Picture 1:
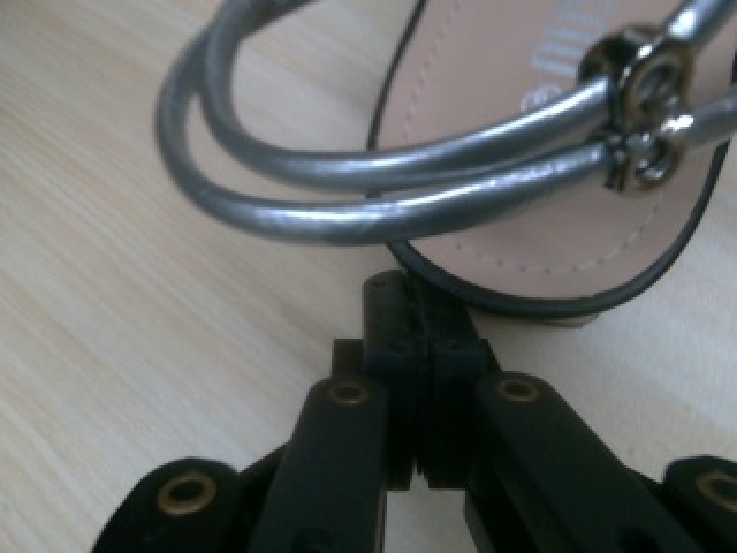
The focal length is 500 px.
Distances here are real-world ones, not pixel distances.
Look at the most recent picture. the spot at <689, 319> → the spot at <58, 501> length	170 millimeters.
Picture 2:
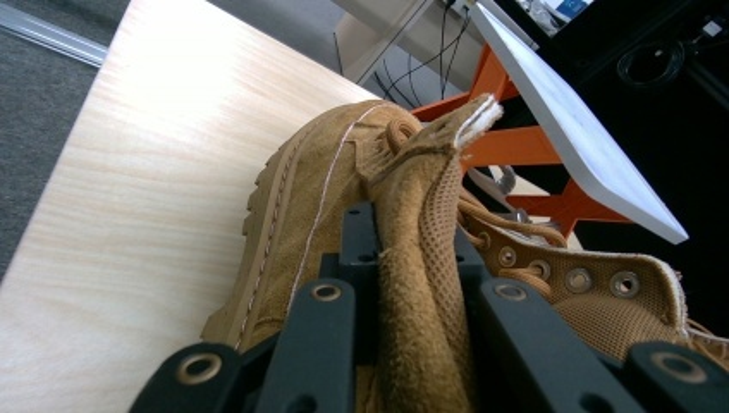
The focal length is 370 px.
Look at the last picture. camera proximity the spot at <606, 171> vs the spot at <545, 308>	The spot at <545, 308>.
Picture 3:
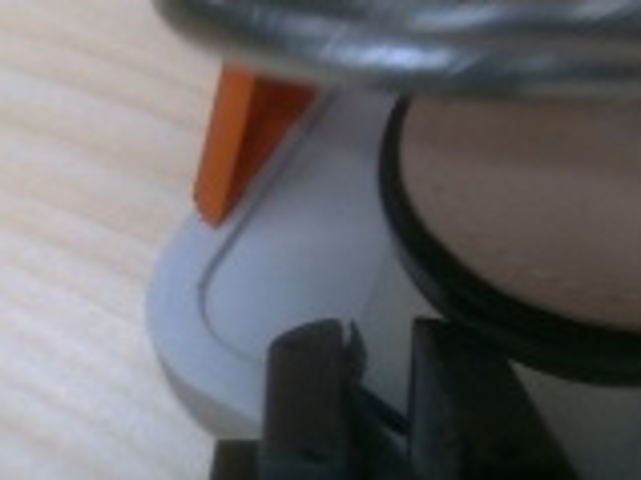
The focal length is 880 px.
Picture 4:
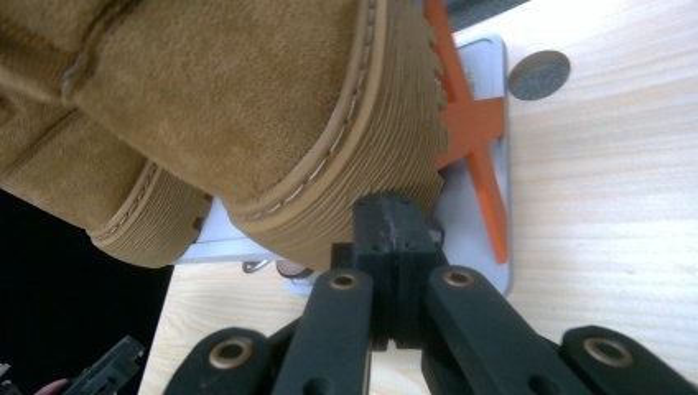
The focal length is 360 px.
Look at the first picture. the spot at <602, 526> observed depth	48 millimeters.
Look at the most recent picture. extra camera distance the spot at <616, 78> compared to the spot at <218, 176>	129 millimeters.
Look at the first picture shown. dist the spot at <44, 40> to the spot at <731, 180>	212 millimeters.
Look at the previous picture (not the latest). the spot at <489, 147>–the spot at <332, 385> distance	37 millimeters.
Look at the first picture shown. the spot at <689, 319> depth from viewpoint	114 millimeters.
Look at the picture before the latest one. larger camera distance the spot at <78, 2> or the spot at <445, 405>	The spot at <78, 2>.
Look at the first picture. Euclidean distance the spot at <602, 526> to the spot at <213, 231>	122 millimeters.
